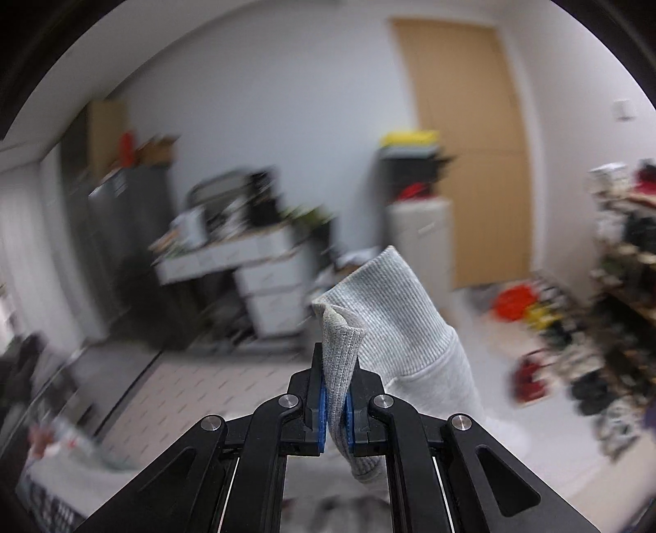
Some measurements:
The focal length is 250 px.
The scene depth at point column 398, row 78 is 1.21 meters.
By my estimate, point column 209, row 283 is 1.82 meters from the camera.
The distance from point column 187, row 92 to point column 209, row 283 is 1.59 meters.
Measured from the camera, point column 199, row 320 is 1.70 meters away.
